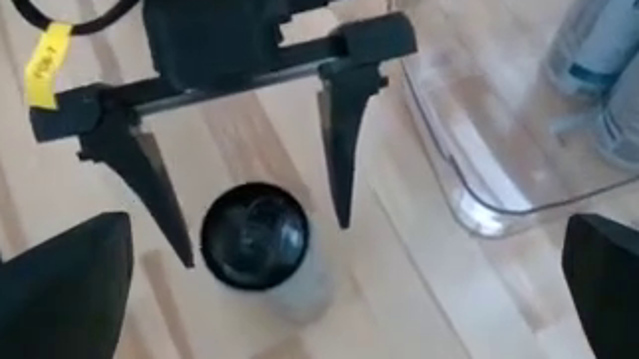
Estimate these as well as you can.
the can at column 253, row 239-point column 274, row 159 closer to camera: The can at column 253, row 239.
point column 380, row 344-point column 183, row 34 closer to camera: Point column 183, row 34.
point column 459, row 350 camera range: 44.2 cm.
point-to-point distance the can at column 253, row 239–point column 507, row 280: 21.4 cm.
point-to-point distance point column 459, row 106–point column 183, row 34: 29.8 cm.
distance from point column 274, row 159 to point column 459, row 350: 18.9 cm.
est. distance point column 354, row 225 to point column 380, row 344: 8.4 cm.
lens-to-point column 354, row 225 distance: 47.4 cm.
